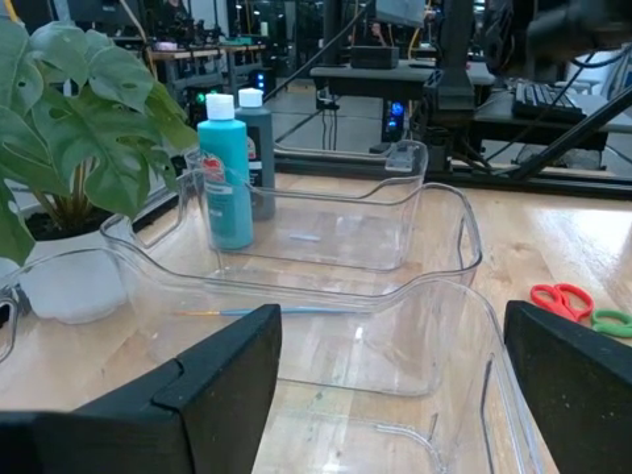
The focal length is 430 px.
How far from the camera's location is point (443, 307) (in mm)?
266

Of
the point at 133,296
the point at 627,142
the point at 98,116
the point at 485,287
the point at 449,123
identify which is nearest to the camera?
the point at 98,116

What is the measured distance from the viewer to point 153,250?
37.7cm

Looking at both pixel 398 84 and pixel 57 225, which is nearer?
pixel 57 225

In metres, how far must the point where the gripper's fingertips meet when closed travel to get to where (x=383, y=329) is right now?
0.18

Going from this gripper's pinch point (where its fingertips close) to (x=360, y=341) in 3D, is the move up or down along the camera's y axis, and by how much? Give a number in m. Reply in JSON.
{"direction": "down", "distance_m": 0.051}

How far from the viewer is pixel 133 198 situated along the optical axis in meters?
0.30

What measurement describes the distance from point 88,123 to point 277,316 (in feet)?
0.81

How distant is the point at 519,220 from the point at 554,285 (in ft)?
0.58

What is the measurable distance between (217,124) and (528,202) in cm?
48.7

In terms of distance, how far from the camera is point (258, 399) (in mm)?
89

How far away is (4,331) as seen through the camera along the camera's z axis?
1.222 feet

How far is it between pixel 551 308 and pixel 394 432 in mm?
212

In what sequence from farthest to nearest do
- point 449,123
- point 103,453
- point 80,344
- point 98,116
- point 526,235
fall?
point 449,123 > point 526,235 > point 80,344 > point 98,116 > point 103,453

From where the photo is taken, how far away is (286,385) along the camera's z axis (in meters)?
0.31

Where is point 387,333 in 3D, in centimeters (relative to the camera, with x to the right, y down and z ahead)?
(4.9, 6.5, 28.3)

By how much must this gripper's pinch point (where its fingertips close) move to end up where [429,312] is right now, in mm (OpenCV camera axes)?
(54, 29, 161)

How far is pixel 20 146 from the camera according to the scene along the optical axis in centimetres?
24.7

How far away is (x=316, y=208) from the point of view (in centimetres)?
47.7

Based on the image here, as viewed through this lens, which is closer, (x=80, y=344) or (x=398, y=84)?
(x=80, y=344)

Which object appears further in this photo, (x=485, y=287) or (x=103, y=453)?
(x=485, y=287)

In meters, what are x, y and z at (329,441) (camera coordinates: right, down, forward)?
(0.009, 0.129, 0.267)

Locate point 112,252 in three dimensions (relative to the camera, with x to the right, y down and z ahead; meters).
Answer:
(-0.133, 0.010, 0.290)

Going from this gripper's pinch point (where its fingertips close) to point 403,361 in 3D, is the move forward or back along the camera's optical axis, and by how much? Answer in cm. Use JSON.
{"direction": "forward", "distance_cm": 19.5}

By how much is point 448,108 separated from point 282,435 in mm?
557

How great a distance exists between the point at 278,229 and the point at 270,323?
0.42 metres

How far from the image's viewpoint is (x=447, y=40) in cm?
62.2
